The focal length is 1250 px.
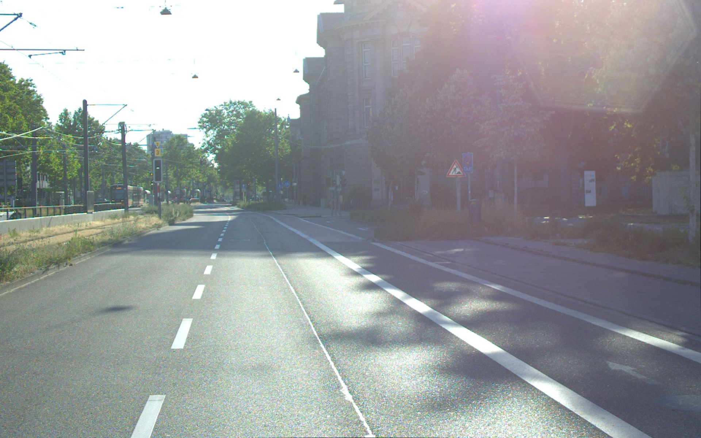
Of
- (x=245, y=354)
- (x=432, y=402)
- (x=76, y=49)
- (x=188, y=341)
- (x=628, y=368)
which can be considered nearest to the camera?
(x=432, y=402)

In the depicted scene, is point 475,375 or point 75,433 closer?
point 75,433

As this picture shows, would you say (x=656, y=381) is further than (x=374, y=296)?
No

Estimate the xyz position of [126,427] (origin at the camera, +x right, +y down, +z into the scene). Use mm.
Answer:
(-1482, 1416, 8358)

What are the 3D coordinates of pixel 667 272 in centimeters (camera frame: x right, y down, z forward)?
(552, 99, 2161)

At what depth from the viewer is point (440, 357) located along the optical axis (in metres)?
11.9

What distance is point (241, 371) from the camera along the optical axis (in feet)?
36.0

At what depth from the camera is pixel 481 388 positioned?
10040 mm

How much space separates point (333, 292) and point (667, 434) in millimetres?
11382

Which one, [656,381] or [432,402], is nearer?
[432,402]

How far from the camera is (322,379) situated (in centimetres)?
1042

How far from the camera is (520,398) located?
9.51 meters

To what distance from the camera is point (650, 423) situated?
336 inches

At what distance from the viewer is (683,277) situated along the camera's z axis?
67.4 feet

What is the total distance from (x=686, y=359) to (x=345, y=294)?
7763mm

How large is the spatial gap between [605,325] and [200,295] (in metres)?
6.76

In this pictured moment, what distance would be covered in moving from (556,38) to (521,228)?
78.5 ft

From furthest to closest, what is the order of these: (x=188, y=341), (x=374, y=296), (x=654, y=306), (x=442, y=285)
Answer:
(x=442, y=285)
(x=374, y=296)
(x=654, y=306)
(x=188, y=341)

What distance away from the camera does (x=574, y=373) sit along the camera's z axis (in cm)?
1079

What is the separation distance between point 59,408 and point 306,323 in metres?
6.01

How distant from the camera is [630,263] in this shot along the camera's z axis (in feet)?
78.6

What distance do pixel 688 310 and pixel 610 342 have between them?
351cm

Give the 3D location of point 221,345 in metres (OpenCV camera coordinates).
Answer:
(-1.28, 1.32, 12.65)
